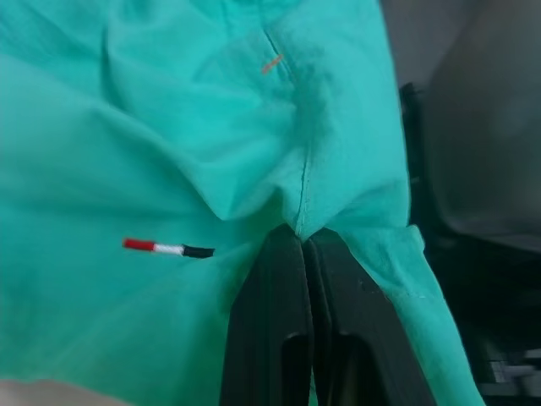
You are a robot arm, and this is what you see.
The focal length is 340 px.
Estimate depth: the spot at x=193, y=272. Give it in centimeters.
9.0cm
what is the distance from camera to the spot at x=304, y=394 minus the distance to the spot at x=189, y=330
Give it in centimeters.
-2.2cm
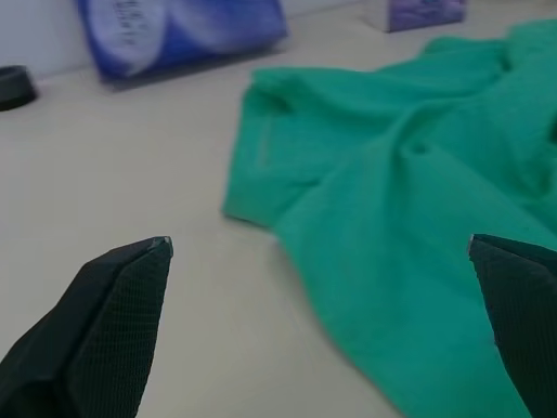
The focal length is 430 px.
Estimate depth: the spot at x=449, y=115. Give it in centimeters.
22.8cm
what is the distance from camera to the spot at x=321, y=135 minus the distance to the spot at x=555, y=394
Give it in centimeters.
24.5cm
